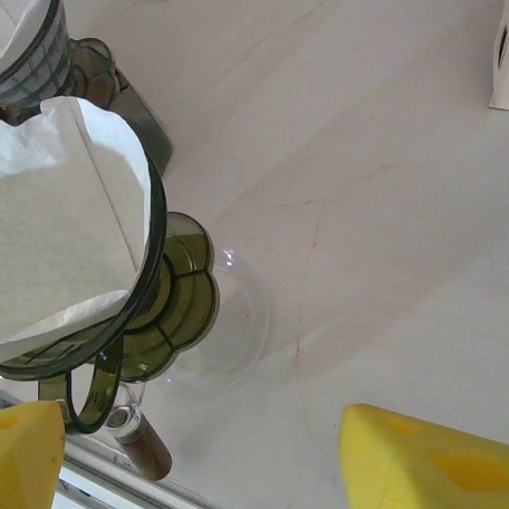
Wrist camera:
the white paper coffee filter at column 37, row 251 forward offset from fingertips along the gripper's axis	11 centimetres.
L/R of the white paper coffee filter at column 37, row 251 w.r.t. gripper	Left.
